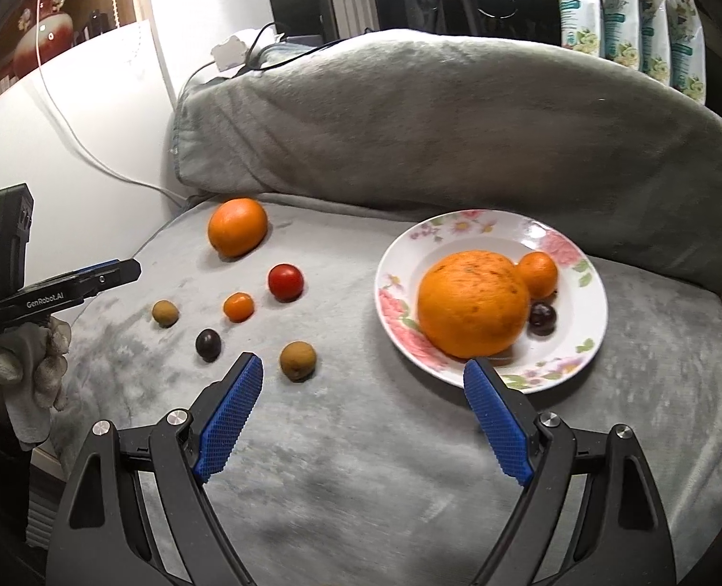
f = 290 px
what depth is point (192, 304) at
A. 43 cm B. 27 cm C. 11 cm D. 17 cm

B. 27 cm

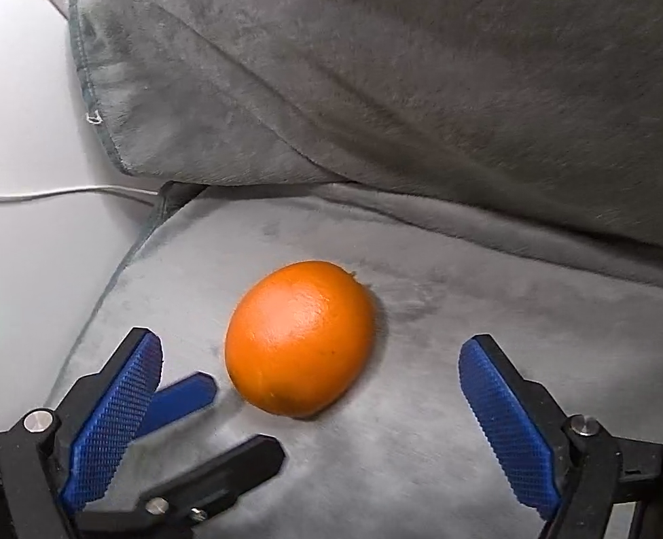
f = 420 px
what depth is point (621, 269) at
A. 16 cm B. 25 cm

A. 16 cm

